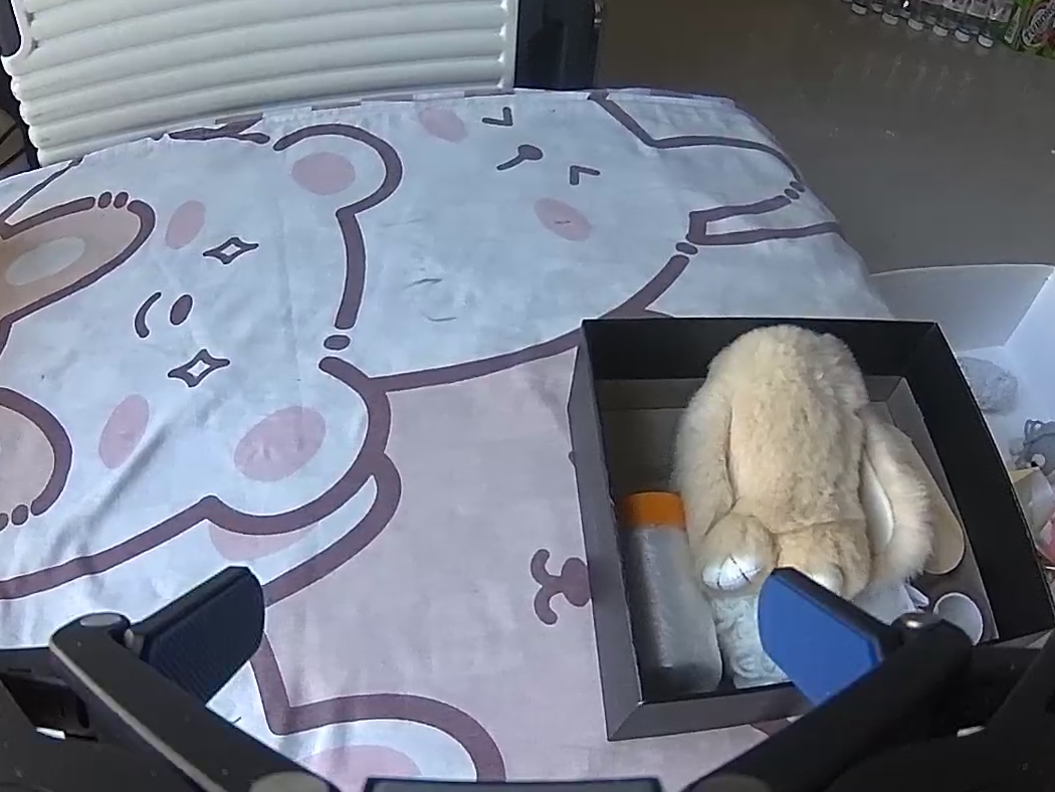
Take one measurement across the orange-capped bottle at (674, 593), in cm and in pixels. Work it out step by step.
Actual span ≈ 3.1 cm
Edges: (627, 601), (700, 589)
Apparent span = sqrt((700 - 627)^2 + (601 - 589)^2) = 74 px
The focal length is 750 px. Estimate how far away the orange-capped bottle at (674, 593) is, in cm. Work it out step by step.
Depth = focal length * actual span / apparent span = 750 * 3.1 / 74 = 31.4 cm
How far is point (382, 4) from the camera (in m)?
0.510
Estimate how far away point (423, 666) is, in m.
0.315
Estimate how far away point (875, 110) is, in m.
0.976
